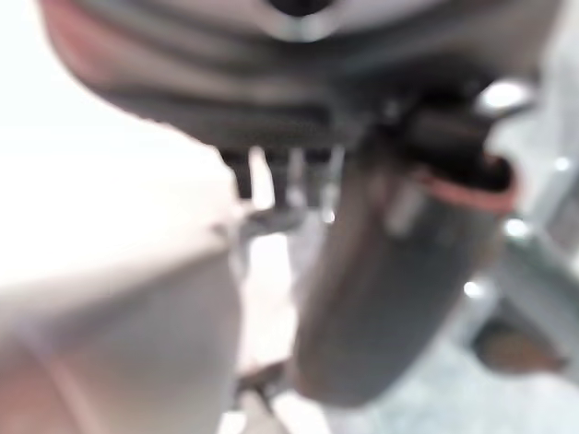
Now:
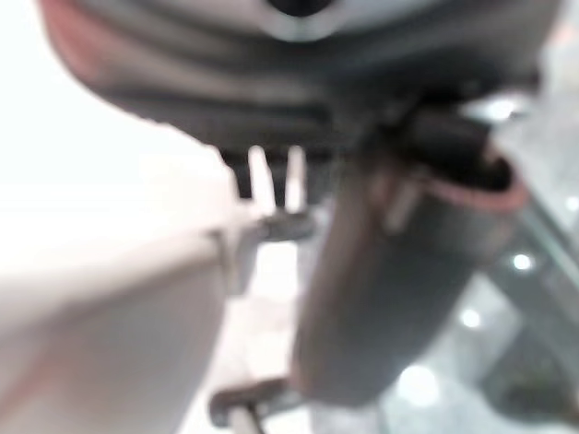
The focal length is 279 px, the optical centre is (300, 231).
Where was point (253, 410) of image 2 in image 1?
[261, 392]
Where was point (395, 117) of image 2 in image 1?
on the gripper
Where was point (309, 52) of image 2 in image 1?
on the gripper
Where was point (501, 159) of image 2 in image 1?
on the gripper
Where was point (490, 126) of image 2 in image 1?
on the gripper
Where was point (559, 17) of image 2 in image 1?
on the gripper
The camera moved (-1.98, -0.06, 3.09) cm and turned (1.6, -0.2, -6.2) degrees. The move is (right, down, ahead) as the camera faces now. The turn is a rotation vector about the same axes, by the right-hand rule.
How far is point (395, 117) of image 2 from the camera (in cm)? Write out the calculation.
Same point in image 1: it moves with the camera, so can't triangulate
Depth by eye ≈ 5.7 cm
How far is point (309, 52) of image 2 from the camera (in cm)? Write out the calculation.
Same point in image 1: it moves with the camera, so can't triangulate
Depth by eye ≈ 4.9 cm
